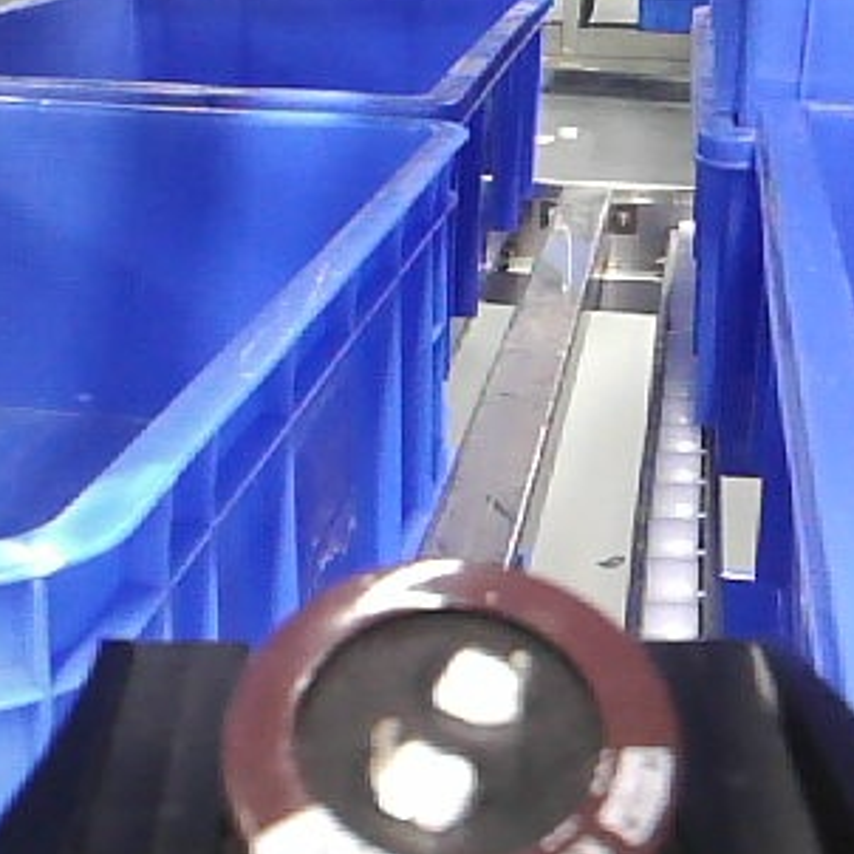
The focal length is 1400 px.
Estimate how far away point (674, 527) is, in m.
0.62
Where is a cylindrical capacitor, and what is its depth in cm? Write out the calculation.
Pixel: (451, 747)
Endpoints: (238, 822), (668, 822)
Span in the image = 668 − 238 = 430 px
Real span ≈ 2.5 cm
Depth = focal length × real span / span in the image = 1400 × 2.5 / 430 = 8.1 cm
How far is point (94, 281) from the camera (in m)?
0.66
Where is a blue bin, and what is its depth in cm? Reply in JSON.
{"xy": [24, 380], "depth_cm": 68.7}
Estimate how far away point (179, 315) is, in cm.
66.0
